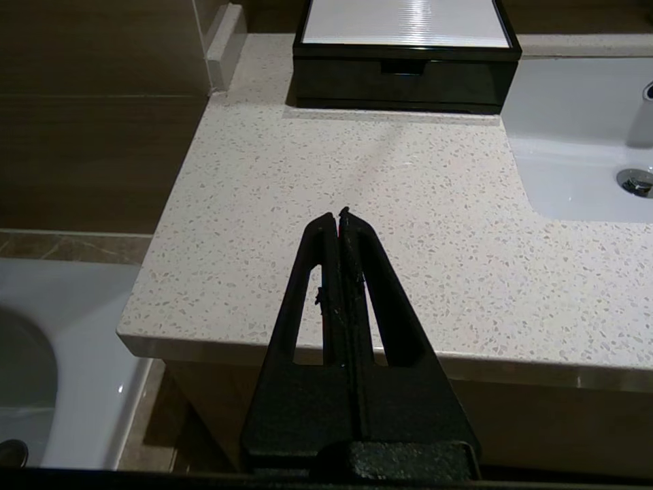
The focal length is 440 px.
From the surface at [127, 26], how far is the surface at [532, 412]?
53.9 cm.
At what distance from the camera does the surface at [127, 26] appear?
44.2 cm.
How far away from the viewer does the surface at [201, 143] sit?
43.9 cm.
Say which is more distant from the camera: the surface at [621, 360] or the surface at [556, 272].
The surface at [556, 272].
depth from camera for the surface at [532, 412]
40.0 cm.
